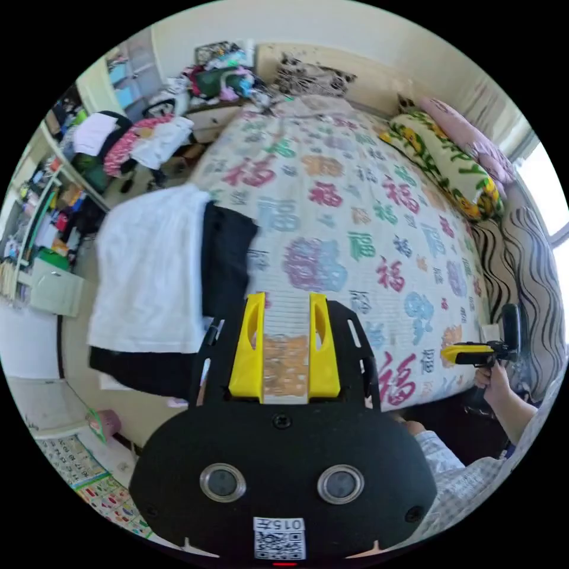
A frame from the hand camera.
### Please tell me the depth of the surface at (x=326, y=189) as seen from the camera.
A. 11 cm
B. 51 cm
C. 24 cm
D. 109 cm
B

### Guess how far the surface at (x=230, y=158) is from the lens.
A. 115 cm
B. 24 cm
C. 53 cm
C

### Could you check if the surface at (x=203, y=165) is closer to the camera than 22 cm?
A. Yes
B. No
B

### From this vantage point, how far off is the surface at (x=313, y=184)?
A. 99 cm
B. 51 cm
B

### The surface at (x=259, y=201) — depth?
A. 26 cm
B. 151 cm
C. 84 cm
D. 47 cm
D

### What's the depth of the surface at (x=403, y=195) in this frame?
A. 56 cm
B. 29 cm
A

